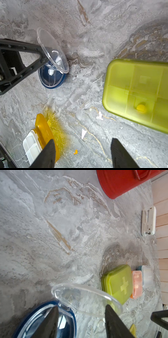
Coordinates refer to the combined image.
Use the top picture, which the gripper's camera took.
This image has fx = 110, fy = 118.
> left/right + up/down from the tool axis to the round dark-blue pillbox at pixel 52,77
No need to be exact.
68 millimetres to the left and 0 millimetres up
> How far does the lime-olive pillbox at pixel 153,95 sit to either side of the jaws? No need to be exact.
75 millimetres to the right
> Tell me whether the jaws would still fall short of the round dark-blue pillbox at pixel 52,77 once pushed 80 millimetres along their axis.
yes
